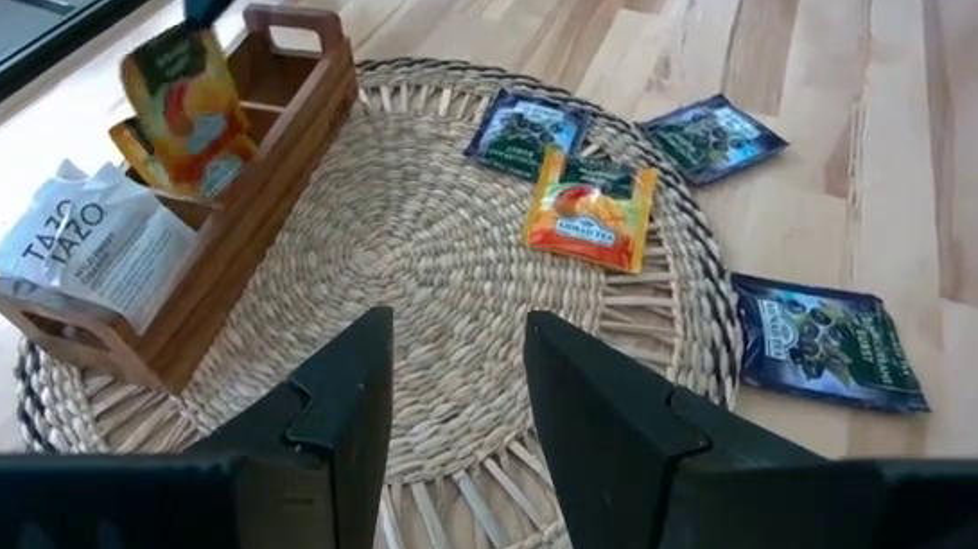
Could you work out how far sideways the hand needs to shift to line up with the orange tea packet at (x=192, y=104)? left by 13 centimetres
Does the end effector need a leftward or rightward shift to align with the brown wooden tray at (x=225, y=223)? left
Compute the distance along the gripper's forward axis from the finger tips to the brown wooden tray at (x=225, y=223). 18 centimetres
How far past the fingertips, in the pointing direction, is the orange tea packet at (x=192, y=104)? 22 centimetres
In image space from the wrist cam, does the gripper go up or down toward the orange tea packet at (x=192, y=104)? up
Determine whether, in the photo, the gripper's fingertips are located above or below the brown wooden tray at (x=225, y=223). below
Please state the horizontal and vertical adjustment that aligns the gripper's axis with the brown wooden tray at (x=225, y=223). left by 11 centimetres and down by 4 centimetres
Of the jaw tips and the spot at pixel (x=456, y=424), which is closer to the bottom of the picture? the spot at pixel (x=456, y=424)
